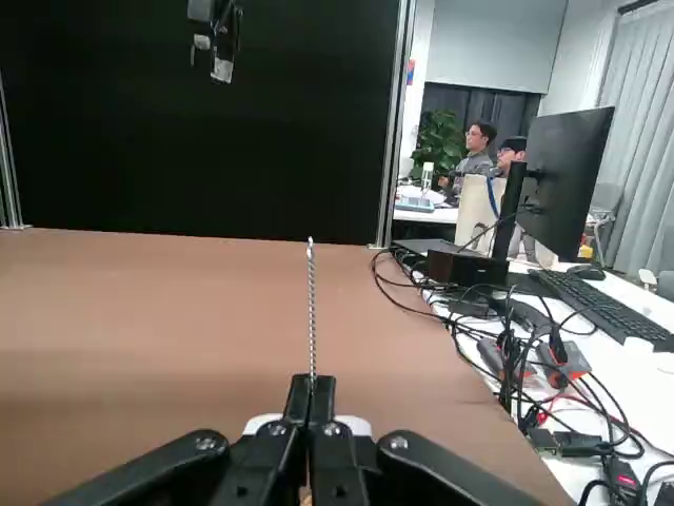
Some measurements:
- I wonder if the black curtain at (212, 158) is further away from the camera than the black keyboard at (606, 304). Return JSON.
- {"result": true}
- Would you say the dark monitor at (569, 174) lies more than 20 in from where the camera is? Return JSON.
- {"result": true}
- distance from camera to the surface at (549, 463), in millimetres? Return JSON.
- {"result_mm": 480}
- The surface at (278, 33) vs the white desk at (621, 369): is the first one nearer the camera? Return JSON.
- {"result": false}
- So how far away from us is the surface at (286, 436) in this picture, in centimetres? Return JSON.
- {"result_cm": 10.9}
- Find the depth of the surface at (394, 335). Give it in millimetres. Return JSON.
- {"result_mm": 749}
